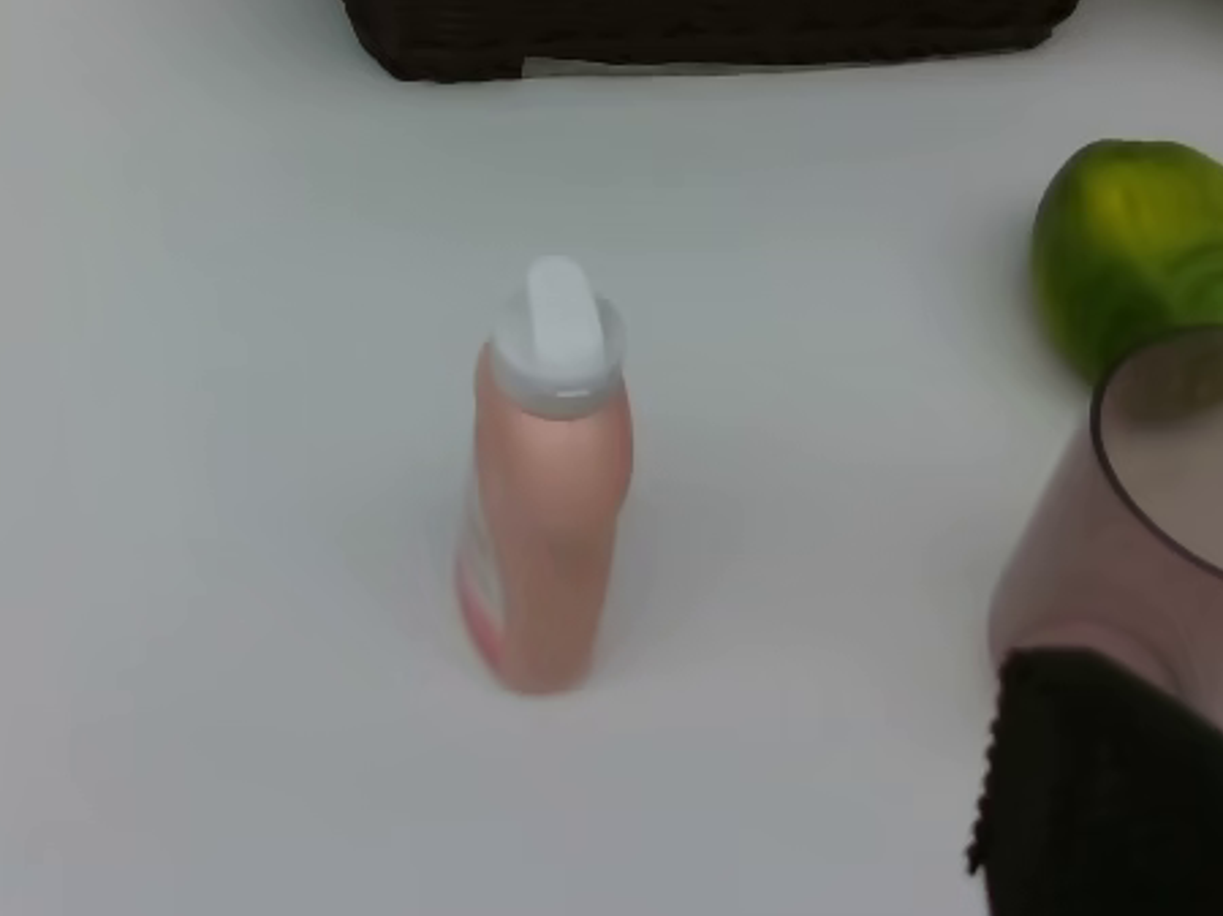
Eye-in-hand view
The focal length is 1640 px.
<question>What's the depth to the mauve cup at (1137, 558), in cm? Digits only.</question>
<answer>33.3</answer>
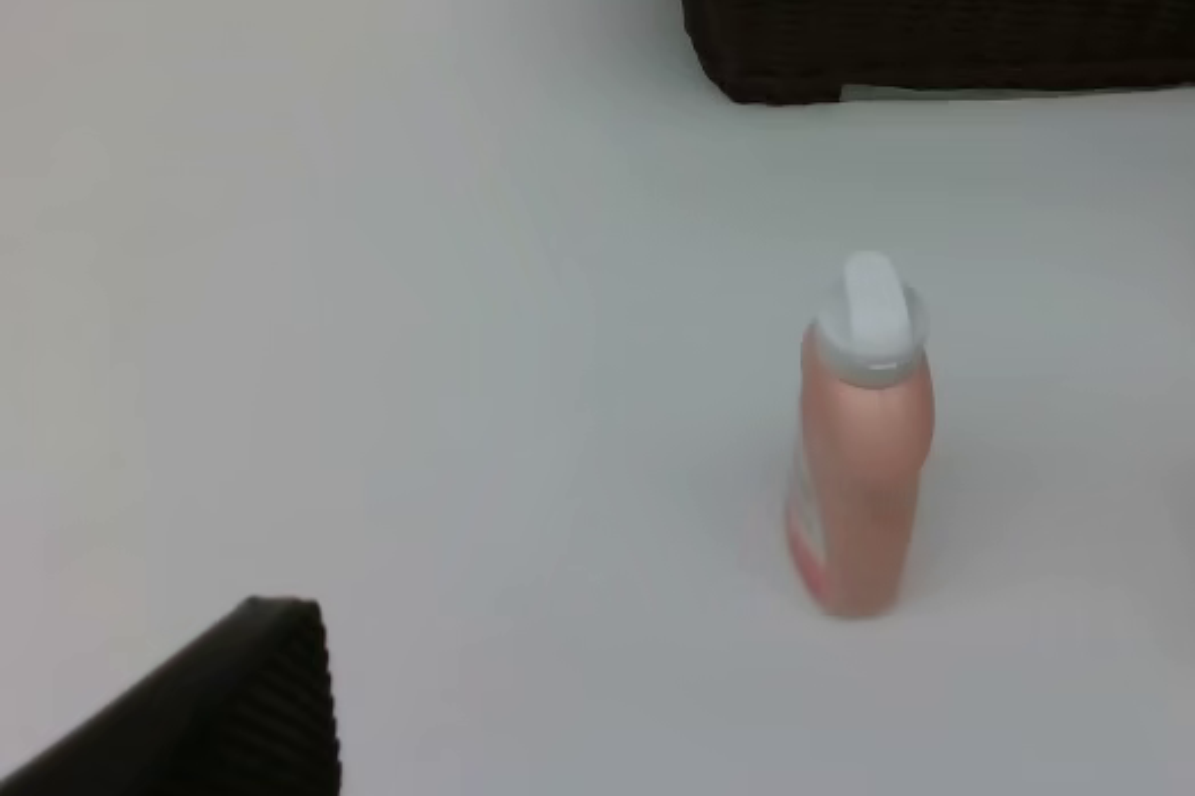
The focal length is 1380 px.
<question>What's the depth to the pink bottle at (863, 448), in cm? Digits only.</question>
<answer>34.1</answer>
